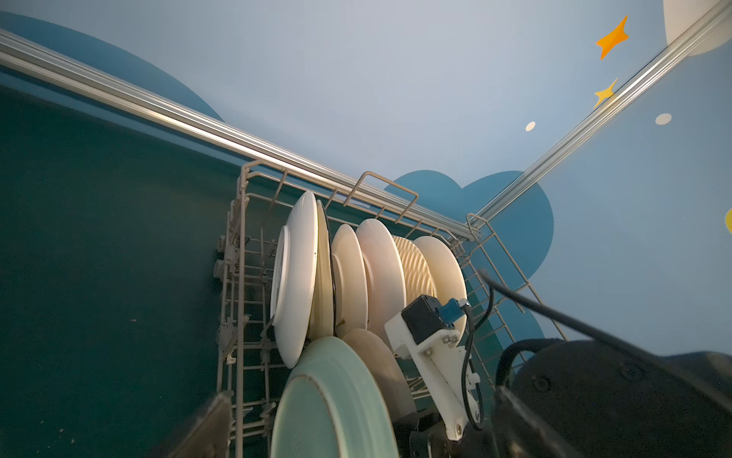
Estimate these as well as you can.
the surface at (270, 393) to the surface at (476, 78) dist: 66.1 centimeters
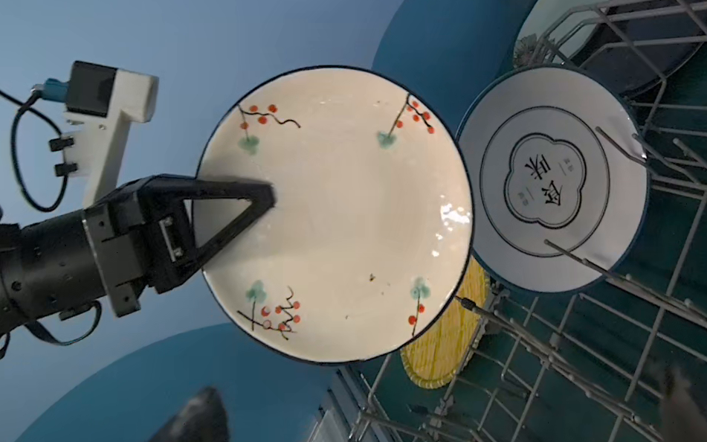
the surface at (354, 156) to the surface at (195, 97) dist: 45.5 centimeters
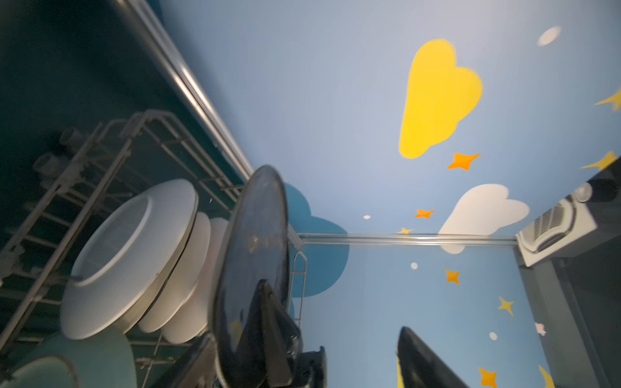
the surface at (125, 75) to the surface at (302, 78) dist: 30.7 centimeters
